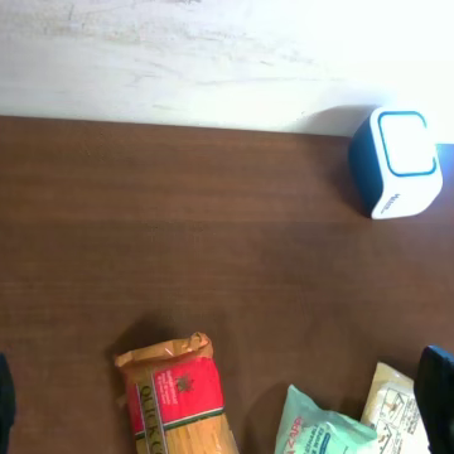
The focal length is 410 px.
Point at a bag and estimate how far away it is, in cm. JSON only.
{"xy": [174, 396], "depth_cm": 33.8}
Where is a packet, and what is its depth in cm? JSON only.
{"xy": [318, 430], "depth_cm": 35.7}
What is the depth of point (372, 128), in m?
0.503
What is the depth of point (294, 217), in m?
0.515
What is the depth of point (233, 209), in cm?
50.3
